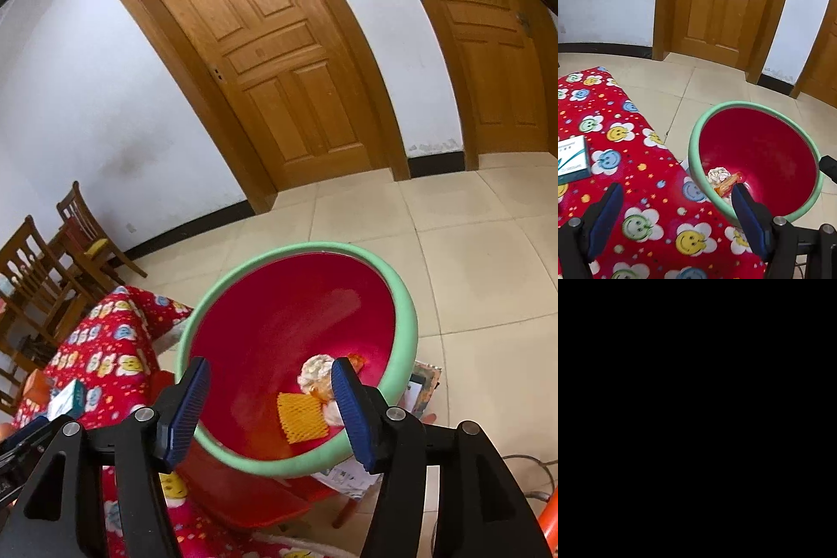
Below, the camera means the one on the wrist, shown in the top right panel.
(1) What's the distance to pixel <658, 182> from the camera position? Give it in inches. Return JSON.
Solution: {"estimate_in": 7.4}
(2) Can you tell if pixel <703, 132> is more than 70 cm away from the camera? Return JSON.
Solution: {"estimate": false}
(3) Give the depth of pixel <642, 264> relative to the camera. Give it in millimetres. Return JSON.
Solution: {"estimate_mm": 129}
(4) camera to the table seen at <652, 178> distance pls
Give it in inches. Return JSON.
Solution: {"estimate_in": 7.4}
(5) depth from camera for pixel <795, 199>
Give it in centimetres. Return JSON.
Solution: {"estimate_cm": 29.4}
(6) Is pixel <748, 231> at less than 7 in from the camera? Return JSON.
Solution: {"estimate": true}
